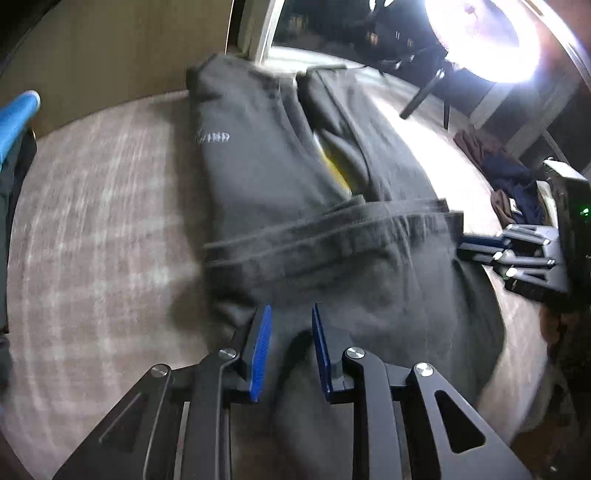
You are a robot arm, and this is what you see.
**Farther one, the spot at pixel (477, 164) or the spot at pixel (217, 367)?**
the spot at pixel (477, 164)

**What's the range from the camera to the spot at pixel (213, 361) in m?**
approx. 0.073m

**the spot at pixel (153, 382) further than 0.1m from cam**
no

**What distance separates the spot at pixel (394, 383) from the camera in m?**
approx. 0.064m

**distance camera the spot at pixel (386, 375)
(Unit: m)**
approx. 0.065m

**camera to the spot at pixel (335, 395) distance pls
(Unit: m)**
approx. 0.066m

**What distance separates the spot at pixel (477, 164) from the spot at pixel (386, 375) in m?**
approx. 0.668m

